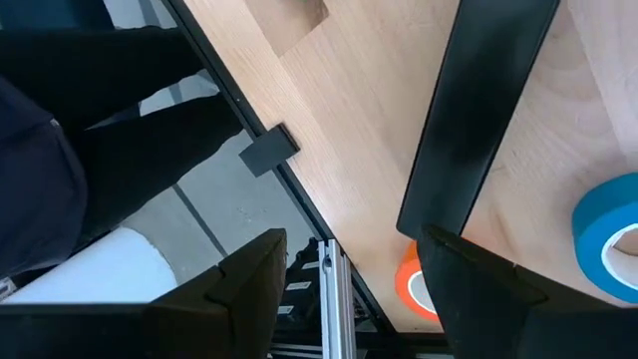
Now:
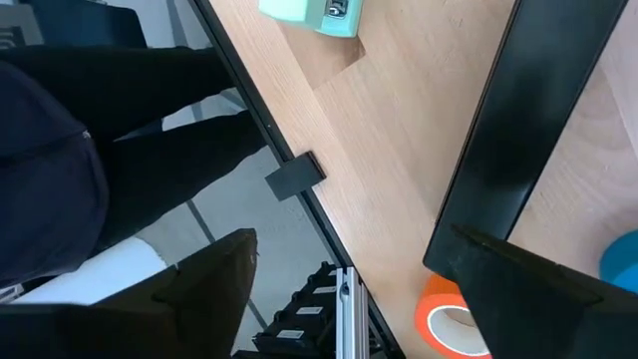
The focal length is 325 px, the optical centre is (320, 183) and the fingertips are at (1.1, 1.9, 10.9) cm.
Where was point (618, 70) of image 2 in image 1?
[585, 12]
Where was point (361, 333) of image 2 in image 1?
[345, 304]
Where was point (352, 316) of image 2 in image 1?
[335, 288]
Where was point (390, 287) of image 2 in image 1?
[371, 256]
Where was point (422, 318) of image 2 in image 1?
[403, 284]
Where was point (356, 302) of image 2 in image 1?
[339, 274]
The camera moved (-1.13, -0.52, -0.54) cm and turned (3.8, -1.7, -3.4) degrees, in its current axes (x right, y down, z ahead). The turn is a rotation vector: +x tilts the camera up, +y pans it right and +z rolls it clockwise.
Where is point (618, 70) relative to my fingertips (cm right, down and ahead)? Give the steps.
Match in image 1: (585, 12)
Lens distortion: small
Without the rotation = (585, 12) rotated by (-3.8, 1.7, 3.4) degrees = (602, 51)
Disparity in y = 51 - 70 = -19 px
Pixels from centre = 51 - 183 = -132 px
Depth = (focal length * move down - pixels from centre * move ahead) / disparity = (325 * (-0.52) - (-132) * (-0.54)) / (-19) = (-169 - 71.28) / (-19) = -240.28 / (-19) = 12.6 cm
Right of the camera = (x - centre x) * depth / focal length = (618 - 320) * 12.6 / 325 = 11.6 cm
Down from the camera = (y - centre y) * depth / focal length = (70 - 183) * 12.6 / 325 = -4.4 cm
From the fingertips = (right, down, depth) - fingertips = (11.6, -4.4, 12.6) - (1.1, 1.9, 10.9) = (10.5, -6.3, 1.7) cm
If I closed now, would that point be between the fingertips? no
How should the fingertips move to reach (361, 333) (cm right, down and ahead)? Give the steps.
Match in image 1: (345, 304)
Lens distortion: small
Without the rotation = (345, 304) rotated by (-3.8, 1.7, 3.4) degrees = (347, 331)
Disparity in x = 347 - 361 = -14 px
Pixels from centre = 347 - 320 = 27 px
Depth = (focal length * move right - pixels from centre * move ahead) / disparity = (325 * (-1.13) - 27 * (-0.54)) / (-14) = (-367.25 - (-14.58)) / (-14) = -352.67 / (-14) = 25.2 cm
Right of the camera = (x - centre x) * depth / focal length = (361 - 320) * 25.2 / 325 = 3.2 cm
Down from the camera = (y - centre y) * depth / focal length = (333 - 183) * 25.2 / 325 = 11.6 cm
From the fingertips = (right, down, depth) - fingertips = (3.2, 11.6, 25.2) - (1.1, 1.9, 10.9) = (2.1, 9.7, 14.3) cm
If I closed now, would that point be between the fingertips? no
